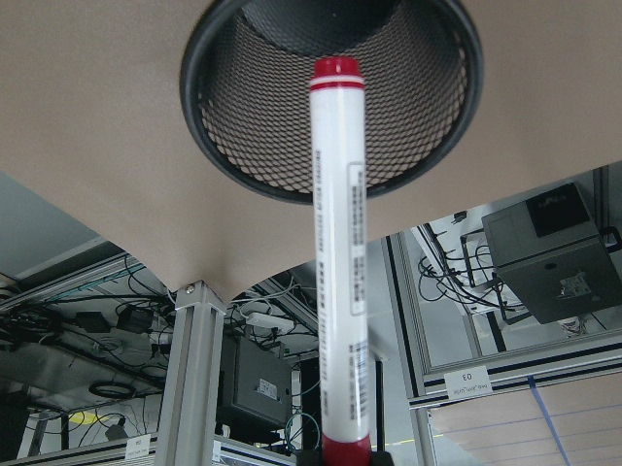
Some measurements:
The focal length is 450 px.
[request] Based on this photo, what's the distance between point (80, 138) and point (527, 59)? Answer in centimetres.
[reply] 26.9 centimetres
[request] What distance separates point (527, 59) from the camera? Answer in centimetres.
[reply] 25.1 centimetres
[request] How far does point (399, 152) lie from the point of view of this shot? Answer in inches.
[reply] 7.1 inches
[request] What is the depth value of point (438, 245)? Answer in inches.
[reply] 67.6 inches
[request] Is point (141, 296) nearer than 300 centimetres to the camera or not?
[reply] yes
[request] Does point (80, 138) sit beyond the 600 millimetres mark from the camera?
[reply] no
